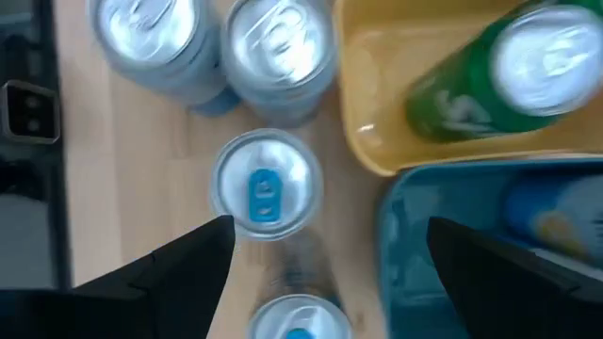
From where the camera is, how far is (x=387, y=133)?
0.27m

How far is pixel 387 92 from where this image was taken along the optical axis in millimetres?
265

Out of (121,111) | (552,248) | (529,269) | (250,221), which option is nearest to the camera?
(529,269)

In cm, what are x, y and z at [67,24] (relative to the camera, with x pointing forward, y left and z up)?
(26.1, 20.1, 12.8)

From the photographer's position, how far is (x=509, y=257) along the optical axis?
7.2cm

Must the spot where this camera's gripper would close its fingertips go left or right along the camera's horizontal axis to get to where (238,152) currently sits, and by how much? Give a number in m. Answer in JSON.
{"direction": "left", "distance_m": 0.038}

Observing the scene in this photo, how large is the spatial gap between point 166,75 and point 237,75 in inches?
1.45

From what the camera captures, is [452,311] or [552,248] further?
[452,311]

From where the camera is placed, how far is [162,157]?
10.50 inches

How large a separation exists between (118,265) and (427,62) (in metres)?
0.33

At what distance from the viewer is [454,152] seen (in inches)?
10.41

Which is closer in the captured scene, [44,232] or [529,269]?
[529,269]

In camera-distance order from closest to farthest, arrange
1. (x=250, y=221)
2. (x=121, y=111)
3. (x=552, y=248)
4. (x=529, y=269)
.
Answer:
(x=529, y=269) → (x=250, y=221) → (x=552, y=248) → (x=121, y=111)

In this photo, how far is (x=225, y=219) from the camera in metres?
0.10

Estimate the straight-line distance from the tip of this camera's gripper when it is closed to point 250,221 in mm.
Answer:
42

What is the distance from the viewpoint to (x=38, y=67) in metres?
0.26

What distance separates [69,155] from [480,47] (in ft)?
1.05

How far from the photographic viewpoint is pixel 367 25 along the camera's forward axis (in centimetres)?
25.8

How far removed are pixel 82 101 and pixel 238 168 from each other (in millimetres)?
218

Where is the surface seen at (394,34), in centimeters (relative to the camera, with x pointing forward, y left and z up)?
(26.3, -8.0, 11.9)

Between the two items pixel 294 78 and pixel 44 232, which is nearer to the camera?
pixel 294 78

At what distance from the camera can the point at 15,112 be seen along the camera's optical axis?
8.72 inches

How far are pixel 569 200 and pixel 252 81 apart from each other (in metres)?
0.23

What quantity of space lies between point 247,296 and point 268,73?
206 millimetres

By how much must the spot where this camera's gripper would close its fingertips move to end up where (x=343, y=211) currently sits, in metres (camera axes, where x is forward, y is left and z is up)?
(0.162, -0.027, -0.016)

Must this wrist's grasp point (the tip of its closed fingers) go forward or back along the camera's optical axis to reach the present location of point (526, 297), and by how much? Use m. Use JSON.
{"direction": "back", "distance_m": 0.044}

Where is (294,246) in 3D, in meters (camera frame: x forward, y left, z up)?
(0.271, 0.006, -0.066)
